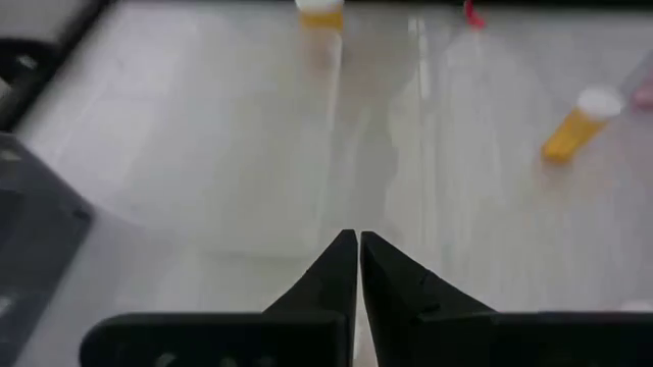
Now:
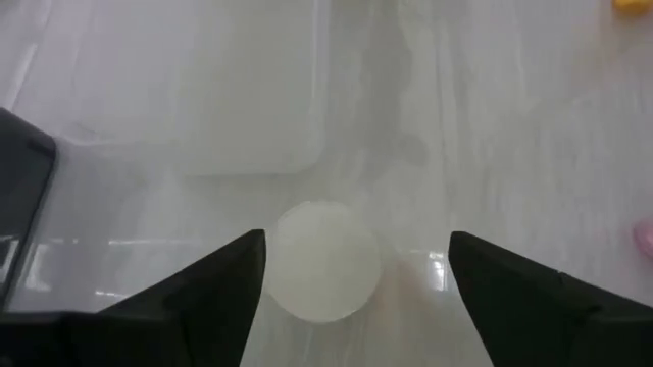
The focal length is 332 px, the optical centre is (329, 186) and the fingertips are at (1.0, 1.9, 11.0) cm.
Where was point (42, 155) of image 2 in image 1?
[80, 219]
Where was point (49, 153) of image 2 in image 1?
[86, 218]
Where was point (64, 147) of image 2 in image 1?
[99, 213]
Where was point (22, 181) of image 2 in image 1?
[61, 241]
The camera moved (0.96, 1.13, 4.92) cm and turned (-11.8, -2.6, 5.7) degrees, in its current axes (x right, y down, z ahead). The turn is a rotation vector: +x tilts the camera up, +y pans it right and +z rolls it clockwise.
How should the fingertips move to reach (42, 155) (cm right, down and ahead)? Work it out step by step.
Match in image 1: (80, 219)
Lens distortion: small
Without the rotation = (80, 219) rotated by (11.8, 2.6, -5.7) degrees = (105, 174)
Disparity in x = 105 - 42 = 63 px
Pixels from centre = 105 - 329 = -224 px
Depth = (focal length * move right - pixels from centre * move ahead) / disparity = (332 * 0.96 - (-224) * 4.92) / 63 = (318.72 - (-1102.08)) / 63 = 1420.8 / 63 = 22.6 cm
Right of the camera ≈ -19.9 cm
Down from the camera ≈ -2.1 cm
Offset = (right, down, depth) - fingertips = (-19.9, -2.1, 22.6) - (1.0, 1.9, 11.0) = (-20.9, -4.0, 11.6) cm
Is that point where the fingertips would close? no
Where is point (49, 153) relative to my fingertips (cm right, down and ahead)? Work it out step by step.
Match in image 1: (86, 218)
Lens distortion: small
Without the rotation = (86, 218) rotated by (11.8, 2.6, -5.7) degrees = (111, 172)
Disparity in x = 111 - 49 = 62 px
Pixels from centre = 111 - 329 = -218 px
Depth = (focal length * move right - pixels from centre * move ahead) / disparity = (332 * 0.96 - (-218) * 4.92) / 62 = (318.72 - (-1072.56)) / 62 = 1391.28 / 62 = 22.4 cm
Right of the camera ≈ -19.2 cm
Down from the camera ≈ -2.3 cm
Offset = (right, down, depth) - fingertips = (-19.2, -2.3, 22.4) - (1.0, 1.9, 11.0) = (-20.2, -4.2, 11.4) cm
Is that point where the fingertips would close? no
